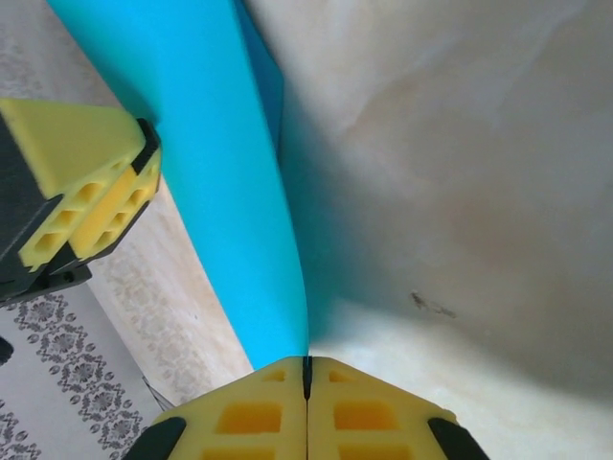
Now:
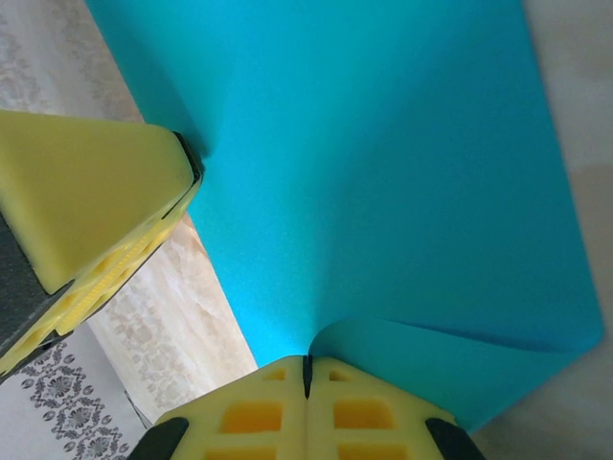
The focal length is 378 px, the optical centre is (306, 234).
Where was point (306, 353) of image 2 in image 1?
on the gripper
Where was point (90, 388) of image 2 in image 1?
[111, 374]
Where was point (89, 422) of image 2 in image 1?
[112, 405]
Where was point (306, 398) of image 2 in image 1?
on the gripper
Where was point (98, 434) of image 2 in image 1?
[120, 417]
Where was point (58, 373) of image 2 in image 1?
[81, 360]
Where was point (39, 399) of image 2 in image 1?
[66, 384]
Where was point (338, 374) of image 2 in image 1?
on the gripper
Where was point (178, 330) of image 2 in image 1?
[151, 255]
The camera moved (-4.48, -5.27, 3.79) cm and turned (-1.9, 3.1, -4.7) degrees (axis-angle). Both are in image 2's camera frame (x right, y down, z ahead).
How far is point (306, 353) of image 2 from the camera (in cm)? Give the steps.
In image 1: it moves with the camera, so can't triangulate
Depth by eye ≈ 10.0 cm
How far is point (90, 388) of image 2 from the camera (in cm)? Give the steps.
In image 1: (111, 374)
Lens distortion: small
Corrected for the turn = (111, 374) rotated by (1.9, -3.1, 4.7) degrees = (76, 346)
Disparity in y = 346 − 388 = -42 px
Pixels from centre = 346 − 234 = 112 px
Depth = (focal length × move down − pixels from centre × move ahead) / disparity = (378 × (-5.27) − 112 × 3.79) / (-42) = (-1992.06 − 424.48) / (-42) = -2416.54 / (-42) = 57.5 cm
